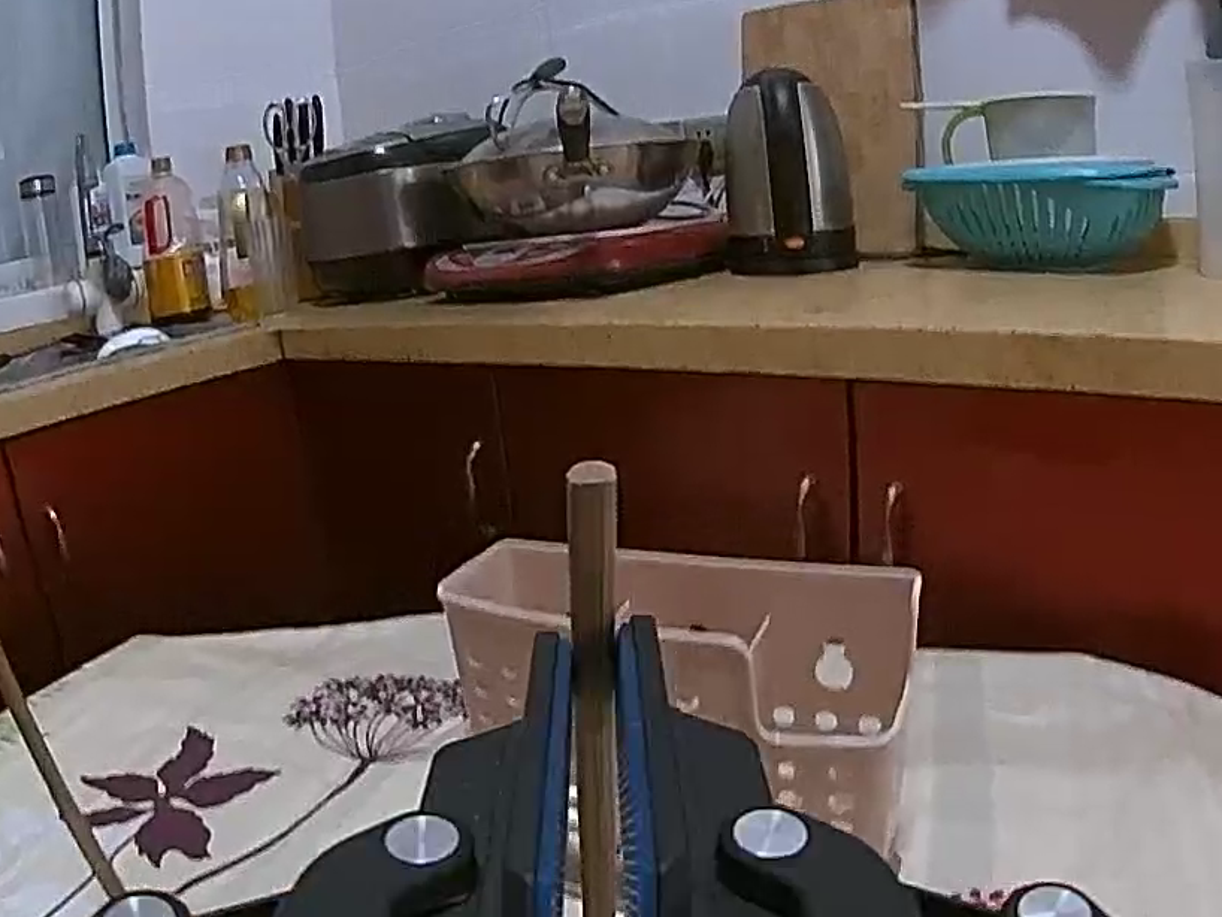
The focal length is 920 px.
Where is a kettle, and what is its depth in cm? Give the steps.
Position in the image: (785, 154)
Opposite edges: (726, 170), (849, 170)
Apparent size = 849 - 726 = 123 px
Actual size ≈ 13.7 cm
Distance from the camera = focal length · actual size / apparent size = 920 · 13.7 / 123 = 102.5 cm
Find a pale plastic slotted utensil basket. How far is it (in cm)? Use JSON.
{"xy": [792, 653], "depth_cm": 35.9}
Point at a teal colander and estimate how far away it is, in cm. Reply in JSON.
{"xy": [1041, 215], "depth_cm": 79.8}
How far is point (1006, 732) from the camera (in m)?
0.46
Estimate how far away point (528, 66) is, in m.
1.46
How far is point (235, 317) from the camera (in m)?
1.30
